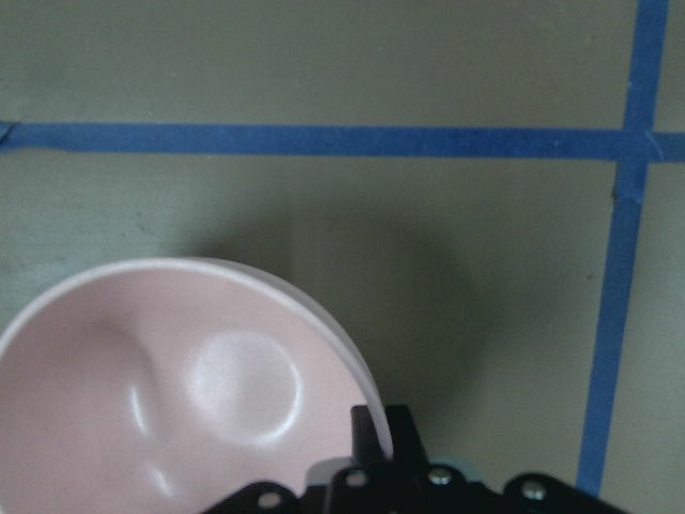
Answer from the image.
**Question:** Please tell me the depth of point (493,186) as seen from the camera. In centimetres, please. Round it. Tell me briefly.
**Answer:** Along the camera's viewing axis, point (493,186) is 17 centimetres out.

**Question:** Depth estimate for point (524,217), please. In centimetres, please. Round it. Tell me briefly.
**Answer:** The depth of point (524,217) is 17 centimetres.

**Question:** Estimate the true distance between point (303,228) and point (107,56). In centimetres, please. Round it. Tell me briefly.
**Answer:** Measured point to point, point (303,228) and point (107,56) are 9 centimetres apart.

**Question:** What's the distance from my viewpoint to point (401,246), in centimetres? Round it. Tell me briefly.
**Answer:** Point (401,246) is at a depth of 18 centimetres.

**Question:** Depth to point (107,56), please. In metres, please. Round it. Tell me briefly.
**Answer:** The distance from the camera to point (107,56) is 0.17 metres.

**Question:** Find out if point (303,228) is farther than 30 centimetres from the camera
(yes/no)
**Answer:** no

